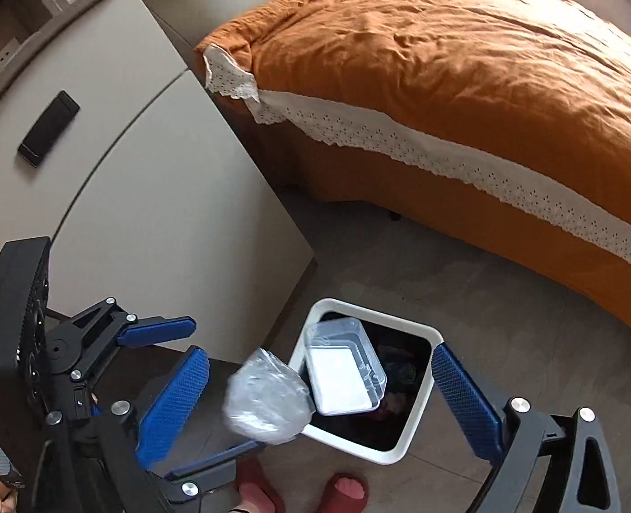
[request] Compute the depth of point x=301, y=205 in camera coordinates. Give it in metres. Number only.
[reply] 0.900
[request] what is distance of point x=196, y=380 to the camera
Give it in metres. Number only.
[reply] 0.095
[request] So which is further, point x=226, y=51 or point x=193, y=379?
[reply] point x=226, y=51
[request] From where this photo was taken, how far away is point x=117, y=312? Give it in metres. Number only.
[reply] 0.161
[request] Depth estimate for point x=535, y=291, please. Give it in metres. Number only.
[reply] 0.559
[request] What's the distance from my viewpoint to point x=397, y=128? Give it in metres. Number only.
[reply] 0.378
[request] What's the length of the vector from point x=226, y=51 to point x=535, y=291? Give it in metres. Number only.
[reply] 0.893
